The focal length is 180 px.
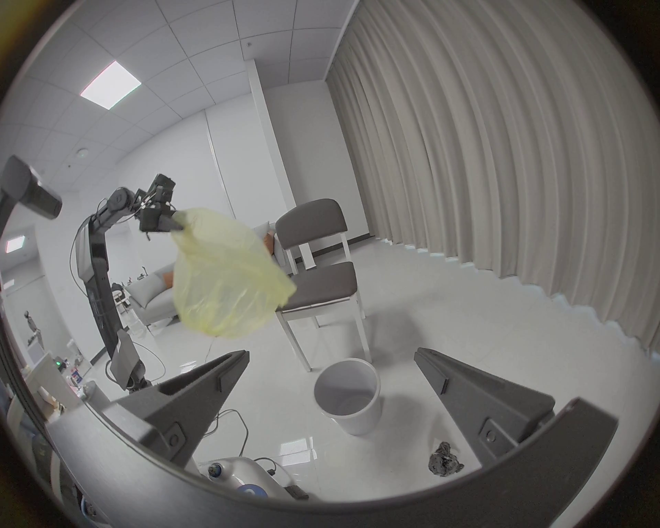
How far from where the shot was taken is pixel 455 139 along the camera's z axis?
3.250 ft

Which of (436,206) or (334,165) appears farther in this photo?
(334,165)

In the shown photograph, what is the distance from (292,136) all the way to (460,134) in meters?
2.42

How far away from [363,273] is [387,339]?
0.98m

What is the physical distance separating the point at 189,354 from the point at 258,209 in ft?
6.98

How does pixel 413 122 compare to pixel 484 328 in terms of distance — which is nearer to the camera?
pixel 484 328

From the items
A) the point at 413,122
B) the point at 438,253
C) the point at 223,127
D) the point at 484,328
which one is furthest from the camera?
the point at 223,127

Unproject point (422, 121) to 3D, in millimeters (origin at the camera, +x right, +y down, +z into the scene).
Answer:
(785, -1203, 1149)

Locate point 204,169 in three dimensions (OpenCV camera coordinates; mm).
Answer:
(-1982, -1485, 2258)

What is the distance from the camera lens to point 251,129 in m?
2.24

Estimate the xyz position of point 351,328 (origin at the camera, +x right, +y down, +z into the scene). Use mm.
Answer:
(142, 418, 1113)

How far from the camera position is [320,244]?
9.634 feet

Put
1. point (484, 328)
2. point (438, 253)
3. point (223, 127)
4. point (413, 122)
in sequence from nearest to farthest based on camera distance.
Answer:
point (484, 328)
point (413, 122)
point (438, 253)
point (223, 127)

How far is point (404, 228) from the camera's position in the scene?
6.727 feet

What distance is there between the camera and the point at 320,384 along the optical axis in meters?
0.57

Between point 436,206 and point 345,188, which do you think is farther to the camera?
point 345,188

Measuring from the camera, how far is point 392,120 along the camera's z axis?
148.1cm

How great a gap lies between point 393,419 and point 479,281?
3.663 feet

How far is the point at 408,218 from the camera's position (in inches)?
76.31

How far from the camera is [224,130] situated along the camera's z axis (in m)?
2.15

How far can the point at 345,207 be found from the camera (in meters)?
2.87

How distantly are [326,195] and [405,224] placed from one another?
137.3 centimetres

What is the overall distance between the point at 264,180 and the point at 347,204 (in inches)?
53.98
